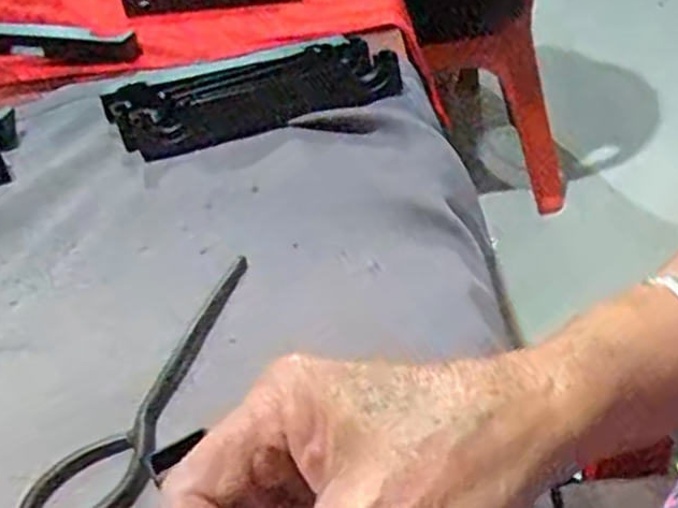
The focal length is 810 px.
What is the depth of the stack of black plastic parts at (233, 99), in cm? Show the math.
Edges: (116, 127), (399, 63)
Real size ≈ 21.6 cm
Size in pixels = √((399 - 116)² + (127 - 63)²) = 290 px
Depth = focal length · real size / size in pixels = 810 · 21.6 / 290 = 60.3 cm
